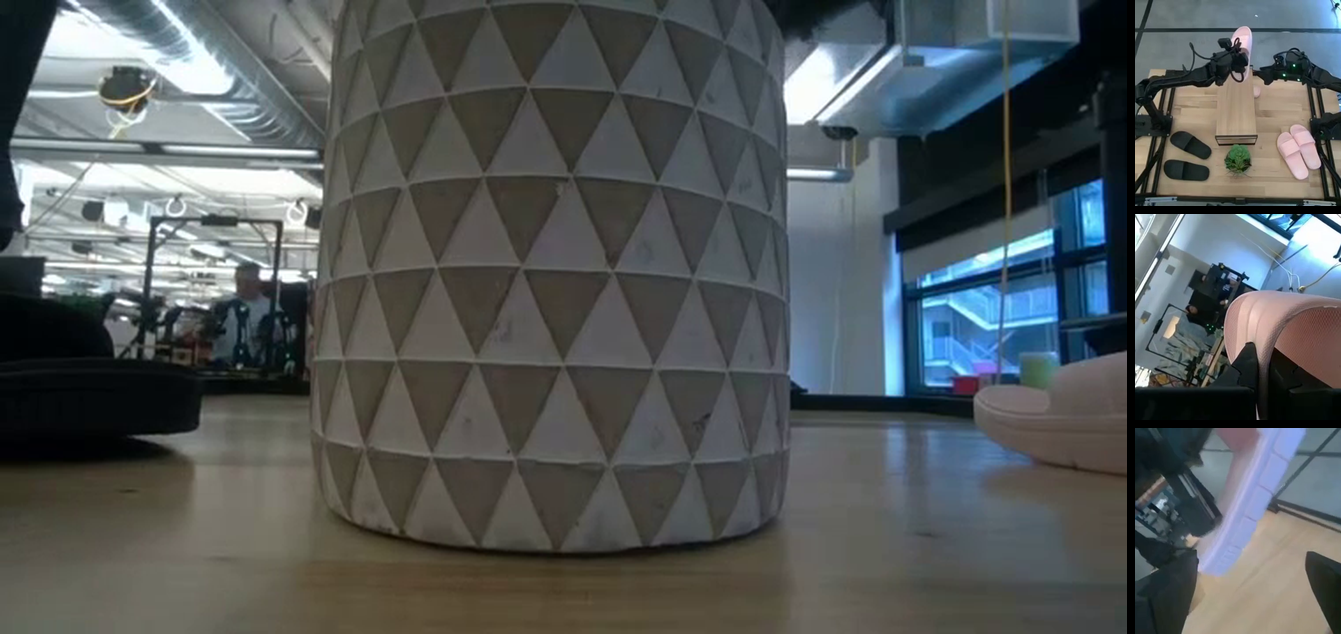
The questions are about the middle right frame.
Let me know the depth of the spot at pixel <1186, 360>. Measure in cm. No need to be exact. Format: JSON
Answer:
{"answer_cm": 403}
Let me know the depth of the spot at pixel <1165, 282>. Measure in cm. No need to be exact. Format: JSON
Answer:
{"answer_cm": 422}
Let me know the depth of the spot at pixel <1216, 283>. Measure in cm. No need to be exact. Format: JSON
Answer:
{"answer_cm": 326}
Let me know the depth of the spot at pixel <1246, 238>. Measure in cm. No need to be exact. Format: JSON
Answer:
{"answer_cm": 465}
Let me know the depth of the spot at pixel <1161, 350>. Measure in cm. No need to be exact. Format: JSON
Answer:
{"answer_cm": 399}
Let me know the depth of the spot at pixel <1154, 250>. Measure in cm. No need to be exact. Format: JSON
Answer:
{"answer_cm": 395}
